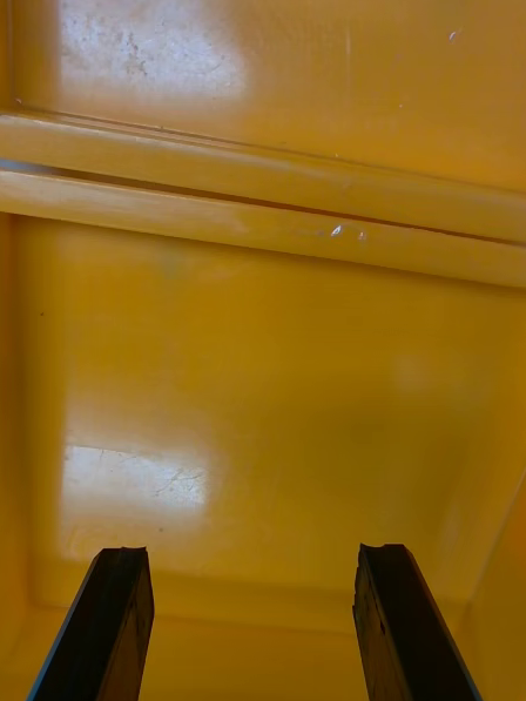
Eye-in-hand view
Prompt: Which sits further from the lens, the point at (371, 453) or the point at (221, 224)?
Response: The point at (371, 453)

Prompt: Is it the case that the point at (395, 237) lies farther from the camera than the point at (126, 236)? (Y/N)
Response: N

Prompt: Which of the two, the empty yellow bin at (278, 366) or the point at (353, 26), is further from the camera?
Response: The empty yellow bin at (278, 366)

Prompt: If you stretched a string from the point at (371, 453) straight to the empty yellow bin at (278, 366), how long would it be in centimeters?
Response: Approximately 8.0 centimeters

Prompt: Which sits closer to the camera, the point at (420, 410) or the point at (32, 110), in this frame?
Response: The point at (32, 110)

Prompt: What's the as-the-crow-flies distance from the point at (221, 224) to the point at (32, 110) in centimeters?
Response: Approximately 11.9 centimeters

